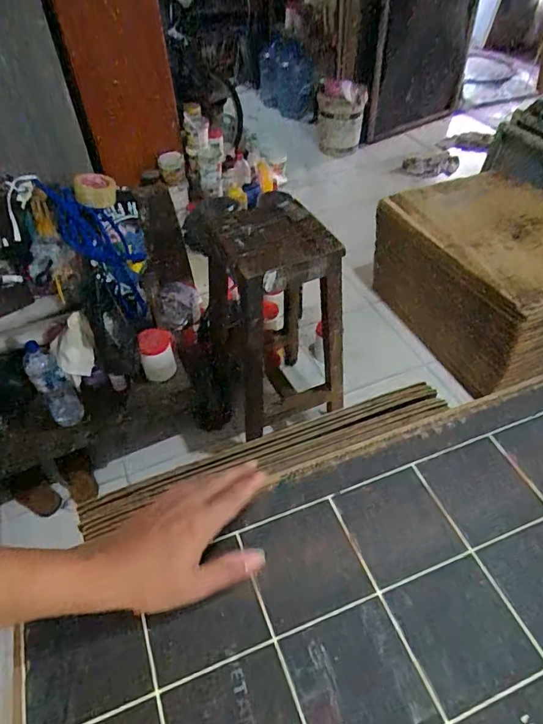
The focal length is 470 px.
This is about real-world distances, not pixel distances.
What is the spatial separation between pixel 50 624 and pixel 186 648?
0.12 m

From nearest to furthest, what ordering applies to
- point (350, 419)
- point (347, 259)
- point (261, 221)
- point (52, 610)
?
point (52, 610), point (350, 419), point (261, 221), point (347, 259)

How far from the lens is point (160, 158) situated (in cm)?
224.2

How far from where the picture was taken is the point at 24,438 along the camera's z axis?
4.900 ft

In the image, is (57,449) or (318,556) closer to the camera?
(318,556)

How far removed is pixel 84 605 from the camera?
1.245ft

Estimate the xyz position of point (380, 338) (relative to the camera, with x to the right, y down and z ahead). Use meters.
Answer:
(0.480, -0.104, 2.091)

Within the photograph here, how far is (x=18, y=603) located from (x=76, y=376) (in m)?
1.19

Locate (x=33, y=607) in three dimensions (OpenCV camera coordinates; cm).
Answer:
(-18.6, 19.2, 37.0)

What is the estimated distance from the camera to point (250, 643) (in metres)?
0.40

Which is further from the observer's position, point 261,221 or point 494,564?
point 261,221

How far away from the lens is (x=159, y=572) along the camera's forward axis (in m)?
0.40

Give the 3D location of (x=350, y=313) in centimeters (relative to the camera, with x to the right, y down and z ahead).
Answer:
(35.2, -21.8, 212.3)

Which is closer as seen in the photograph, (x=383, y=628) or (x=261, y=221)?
(x=383, y=628)

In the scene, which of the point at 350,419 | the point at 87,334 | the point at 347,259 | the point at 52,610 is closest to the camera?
the point at 52,610

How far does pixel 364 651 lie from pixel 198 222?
2.34 metres

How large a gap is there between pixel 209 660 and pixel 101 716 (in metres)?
0.09

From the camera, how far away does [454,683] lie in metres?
0.37

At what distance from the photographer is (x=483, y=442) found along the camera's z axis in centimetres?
52.3

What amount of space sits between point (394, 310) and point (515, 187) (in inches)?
27.25

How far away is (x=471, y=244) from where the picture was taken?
1.66 meters

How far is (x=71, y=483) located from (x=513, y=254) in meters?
1.69

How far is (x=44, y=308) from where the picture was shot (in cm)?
150.6
